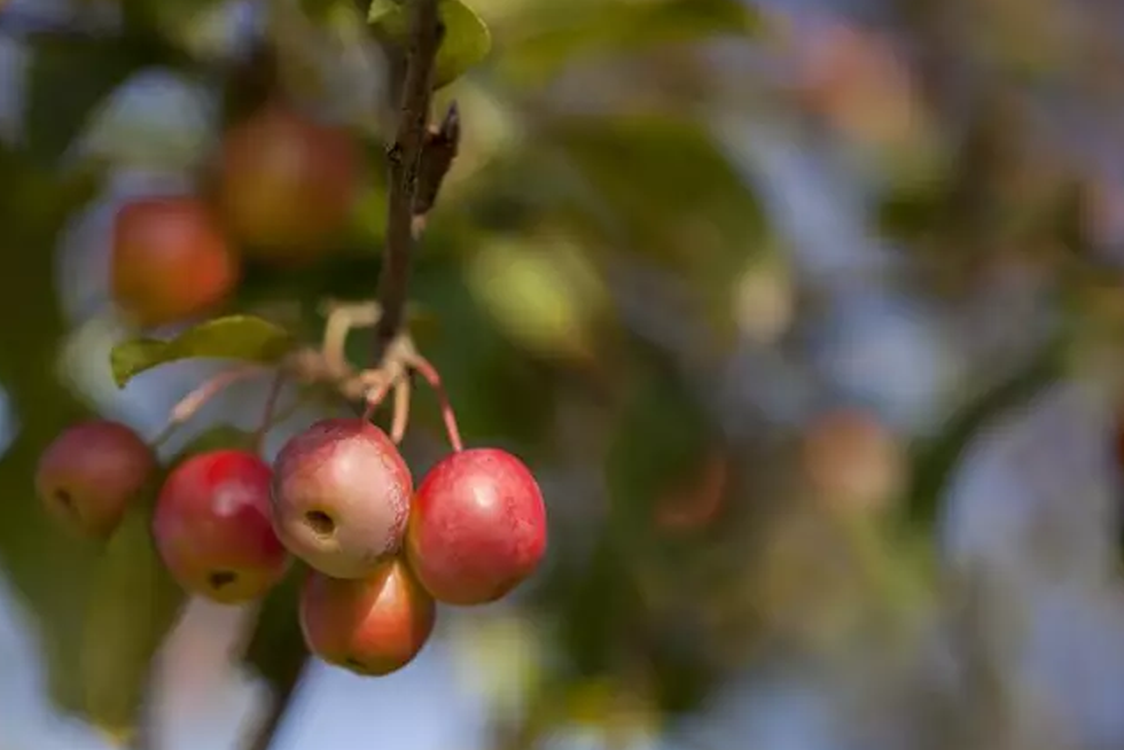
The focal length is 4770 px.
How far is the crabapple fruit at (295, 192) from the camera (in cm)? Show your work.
Edge pixels: (286, 108), (286, 260)
Physical span ≈ 2.0 cm
Apparent span = 260 - 108 = 152 px
Distance = focal length * physical span / apparent span = 4770 * 2.0 / 152 = 62.8 cm
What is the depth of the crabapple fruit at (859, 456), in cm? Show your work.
Edge pixels: (853, 410), (853, 515)
Physical span ≈ 2.2 cm
Apparent span = 515 - 410 = 105 px
Distance = focal length * physical span / apparent span = 4770 * 2.2 / 105 = 99.9 cm
